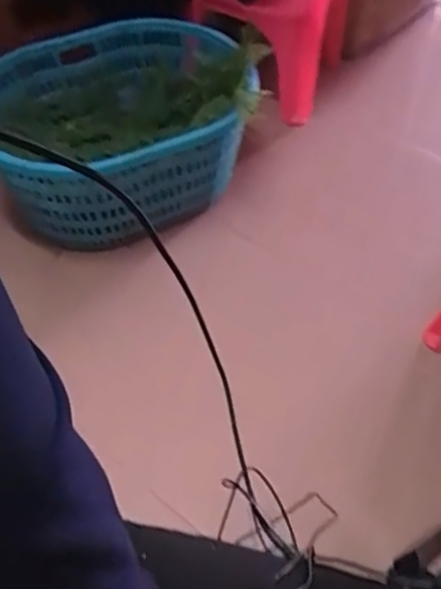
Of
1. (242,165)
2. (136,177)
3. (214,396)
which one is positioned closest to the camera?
(136,177)

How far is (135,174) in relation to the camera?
122.6cm

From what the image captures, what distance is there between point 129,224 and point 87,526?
1.075m

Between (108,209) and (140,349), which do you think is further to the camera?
(140,349)

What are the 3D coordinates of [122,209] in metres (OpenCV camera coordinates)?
(-0.211, -0.182, 1.265)

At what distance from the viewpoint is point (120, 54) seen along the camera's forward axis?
1488 millimetres

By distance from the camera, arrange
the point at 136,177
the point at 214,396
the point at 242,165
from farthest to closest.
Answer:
1. the point at 242,165
2. the point at 214,396
3. the point at 136,177

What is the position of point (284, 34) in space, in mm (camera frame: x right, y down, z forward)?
(158, -641, 1423)

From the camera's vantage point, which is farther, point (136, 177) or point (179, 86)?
point (179, 86)

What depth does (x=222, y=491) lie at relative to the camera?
4.369ft

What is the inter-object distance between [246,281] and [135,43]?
69.1 centimetres

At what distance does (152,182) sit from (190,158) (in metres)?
0.099

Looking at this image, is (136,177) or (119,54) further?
(119,54)

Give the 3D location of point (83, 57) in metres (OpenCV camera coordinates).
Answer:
(-0.334, -0.577, 1.432)

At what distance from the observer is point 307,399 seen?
1.583 metres

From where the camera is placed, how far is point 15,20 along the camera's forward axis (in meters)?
1.253

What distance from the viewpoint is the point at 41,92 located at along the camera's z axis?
1.414m

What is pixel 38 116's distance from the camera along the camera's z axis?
1424 mm

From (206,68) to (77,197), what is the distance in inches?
16.96

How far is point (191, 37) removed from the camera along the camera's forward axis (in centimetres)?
141.0

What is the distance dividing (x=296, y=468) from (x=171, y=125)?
92.6 cm

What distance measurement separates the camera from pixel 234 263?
5.490 ft

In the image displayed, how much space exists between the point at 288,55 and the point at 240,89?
30.9 centimetres
